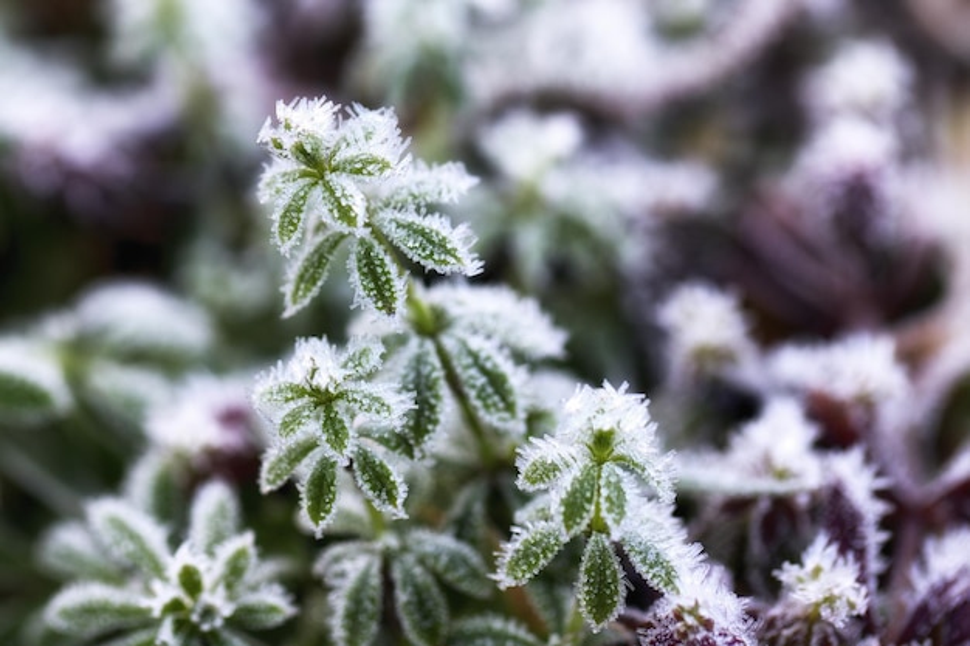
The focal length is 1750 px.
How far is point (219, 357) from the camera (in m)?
0.23
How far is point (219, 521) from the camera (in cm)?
18.2
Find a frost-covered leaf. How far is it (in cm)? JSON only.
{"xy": [501, 318], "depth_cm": 17.6}
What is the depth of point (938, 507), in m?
0.19
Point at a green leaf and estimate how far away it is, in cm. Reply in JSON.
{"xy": [423, 395], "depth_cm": 16.8}
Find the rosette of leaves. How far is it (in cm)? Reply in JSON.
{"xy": [598, 502], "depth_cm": 15.6}
